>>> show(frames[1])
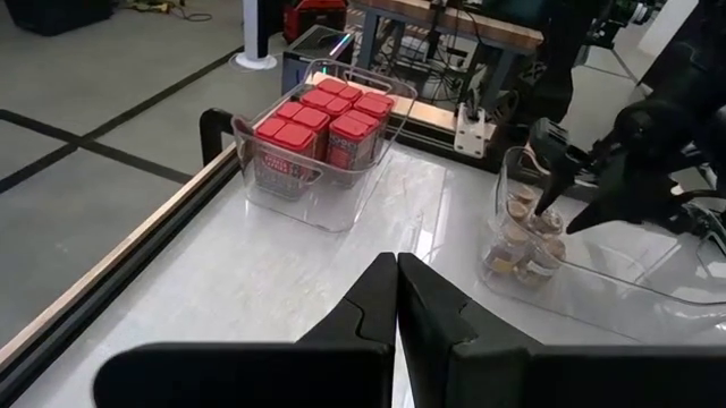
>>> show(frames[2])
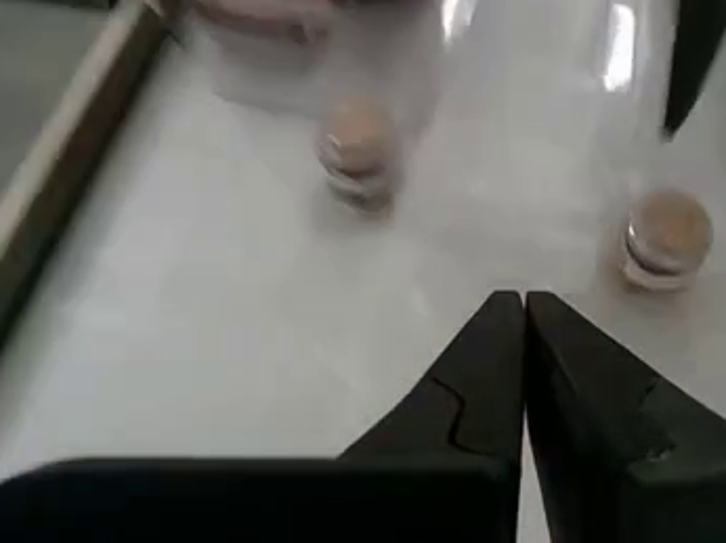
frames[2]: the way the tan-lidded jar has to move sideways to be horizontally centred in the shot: left.
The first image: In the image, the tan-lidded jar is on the right.
